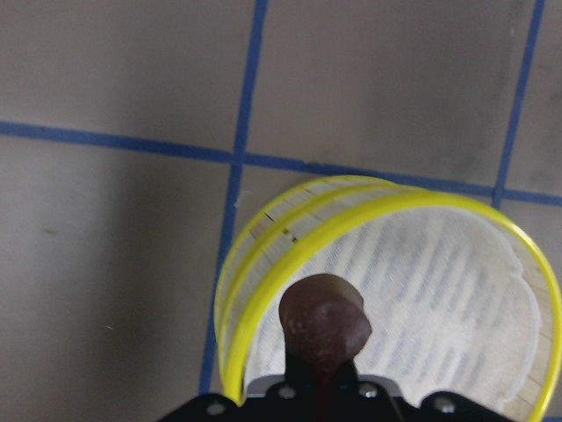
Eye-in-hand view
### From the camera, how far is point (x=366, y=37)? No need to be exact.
33 centimeters

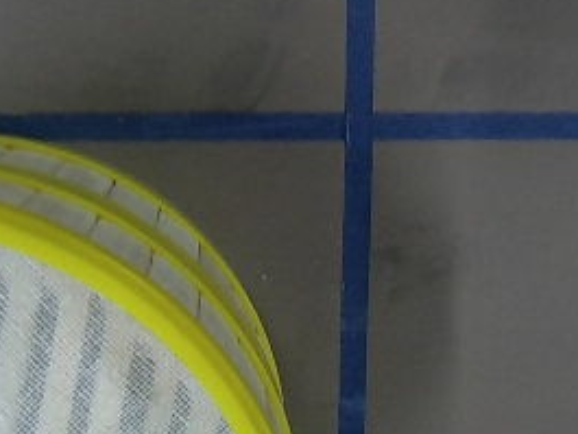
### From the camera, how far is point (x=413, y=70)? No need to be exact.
35 centimeters

